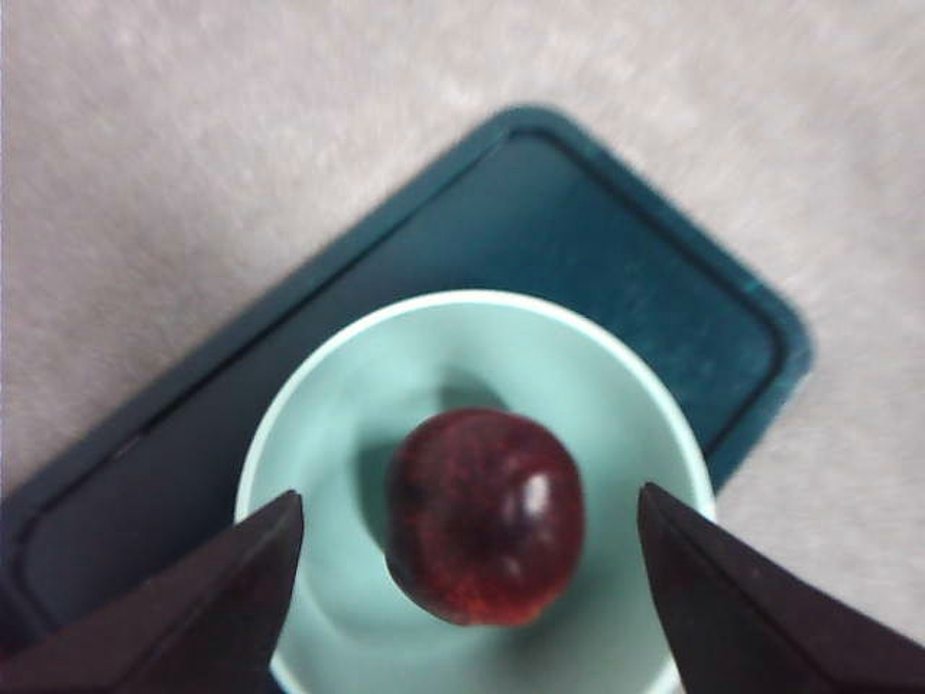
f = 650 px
Query: In the real world, how wide is the apple at column 483, row 485, in millimeters?
Result: 56 millimeters
Query: hey which is further back, the bowl at column 428, row 354 or the apple at column 483, row 485
Result: the bowl
Query: Give me the range from the camera to the tray at column 528, row 208. In millimeters, please.
Result: 266 millimeters
